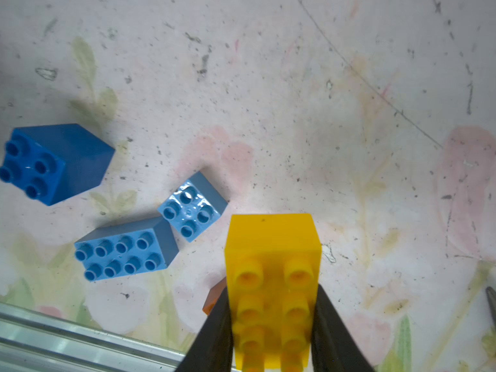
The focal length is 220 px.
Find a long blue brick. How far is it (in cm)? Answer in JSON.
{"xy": [57, 158], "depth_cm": 12.5}
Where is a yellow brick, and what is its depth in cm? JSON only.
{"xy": [273, 250], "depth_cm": 7.0}
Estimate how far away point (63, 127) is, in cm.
14.3
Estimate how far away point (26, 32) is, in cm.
14.2
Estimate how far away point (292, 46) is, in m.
0.135
